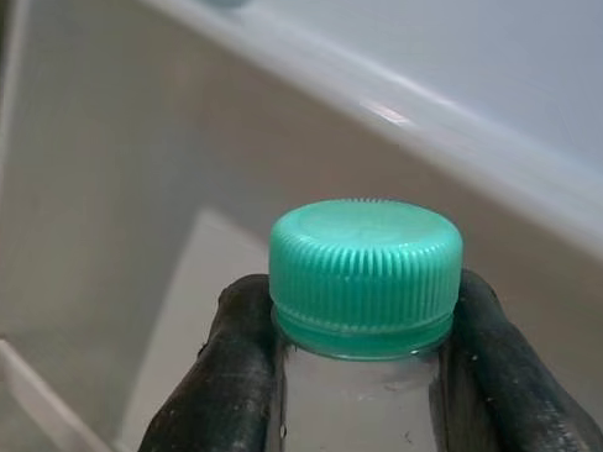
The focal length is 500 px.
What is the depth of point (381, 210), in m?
0.087
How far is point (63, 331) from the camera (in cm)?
30.9
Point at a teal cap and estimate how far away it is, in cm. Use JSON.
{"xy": [365, 271], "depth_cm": 6.6}
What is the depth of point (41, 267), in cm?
27.8
